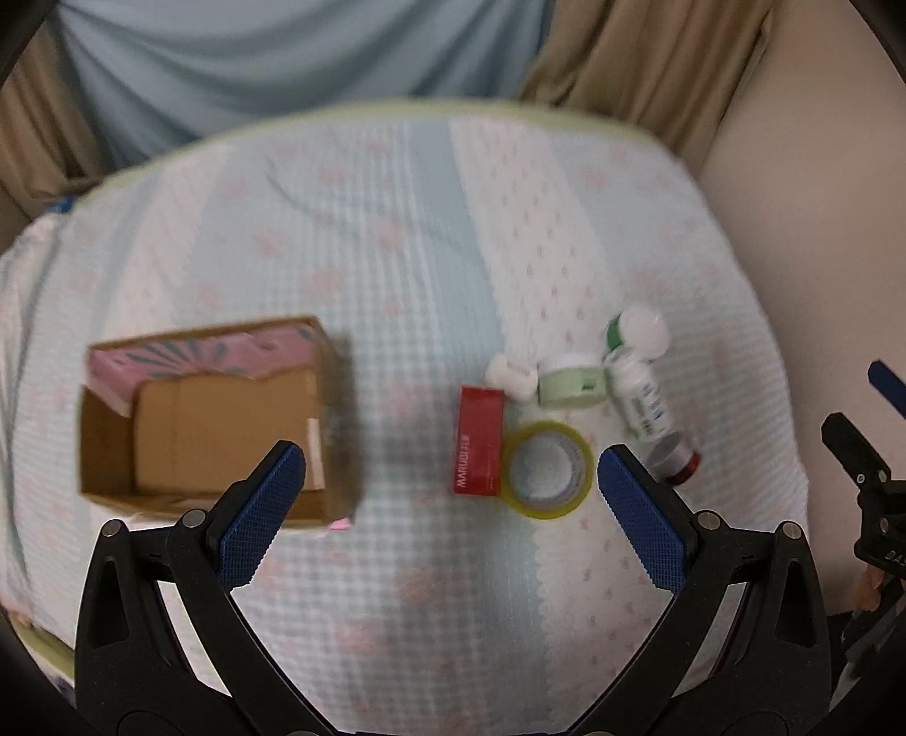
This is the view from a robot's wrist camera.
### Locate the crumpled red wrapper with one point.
I don't see any crumpled red wrapper in this image.

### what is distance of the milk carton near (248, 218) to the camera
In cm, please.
This image doesn't seem to have a milk carton in it.

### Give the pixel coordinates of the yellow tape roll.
(548, 470)

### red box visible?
Yes.

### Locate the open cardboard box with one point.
(216, 419)

